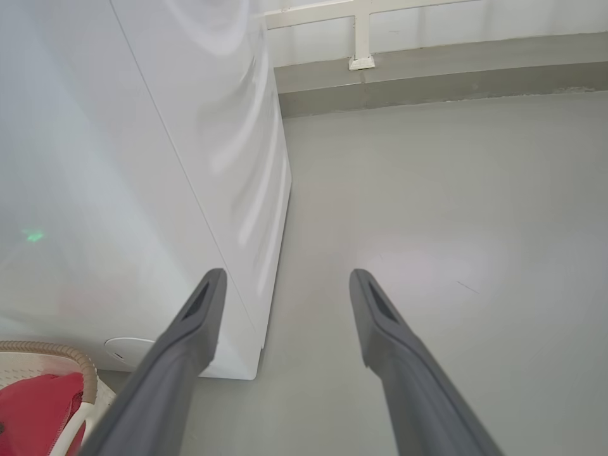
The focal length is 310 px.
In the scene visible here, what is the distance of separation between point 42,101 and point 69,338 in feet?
1.022

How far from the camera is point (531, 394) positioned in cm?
36.1

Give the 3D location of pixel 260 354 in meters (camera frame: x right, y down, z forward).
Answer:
(-0.063, 0.185, 0.433)

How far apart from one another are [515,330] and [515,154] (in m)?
0.460

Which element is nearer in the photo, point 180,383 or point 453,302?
point 180,383

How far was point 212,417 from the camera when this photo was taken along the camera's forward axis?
1.224 ft

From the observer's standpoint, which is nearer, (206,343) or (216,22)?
(206,343)

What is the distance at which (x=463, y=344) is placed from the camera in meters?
0.416

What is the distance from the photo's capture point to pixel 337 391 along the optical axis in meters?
0.385

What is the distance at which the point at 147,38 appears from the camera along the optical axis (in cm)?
18.5

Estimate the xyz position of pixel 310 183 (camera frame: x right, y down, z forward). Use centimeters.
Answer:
(1.4, -10.1, 73.8)

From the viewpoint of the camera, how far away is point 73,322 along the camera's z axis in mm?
298

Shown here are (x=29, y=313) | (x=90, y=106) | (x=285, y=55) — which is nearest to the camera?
(x=90, y=106)

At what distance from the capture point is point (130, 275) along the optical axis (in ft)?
0.753

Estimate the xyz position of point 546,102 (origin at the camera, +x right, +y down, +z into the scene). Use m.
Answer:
(0.634, -0.326, 0.866)

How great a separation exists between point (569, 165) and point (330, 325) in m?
0.606

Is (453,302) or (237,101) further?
(453,302)

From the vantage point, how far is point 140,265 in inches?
8.67

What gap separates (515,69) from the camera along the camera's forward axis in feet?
2.877

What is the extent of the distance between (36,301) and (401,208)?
59.4 centimetres

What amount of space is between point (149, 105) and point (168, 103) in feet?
0.071

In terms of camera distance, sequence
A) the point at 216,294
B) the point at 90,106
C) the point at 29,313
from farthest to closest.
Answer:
1. the point at 29,313
2. the point at 90,106
3. the point at 216,294

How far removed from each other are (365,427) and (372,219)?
379 millimetres
